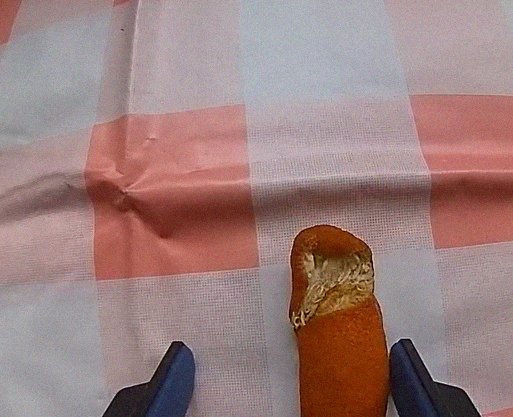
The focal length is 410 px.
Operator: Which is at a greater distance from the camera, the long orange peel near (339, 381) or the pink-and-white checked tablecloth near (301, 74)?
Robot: pink-and-white checked tablecloth
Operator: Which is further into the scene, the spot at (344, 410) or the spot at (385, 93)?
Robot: spot at (385, 93)
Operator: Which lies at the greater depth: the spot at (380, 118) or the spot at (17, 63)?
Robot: spot at (17, 63)
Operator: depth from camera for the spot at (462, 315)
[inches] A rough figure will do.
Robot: 5
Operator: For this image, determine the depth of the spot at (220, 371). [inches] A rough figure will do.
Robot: 5
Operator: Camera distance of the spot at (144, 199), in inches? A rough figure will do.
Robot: 5
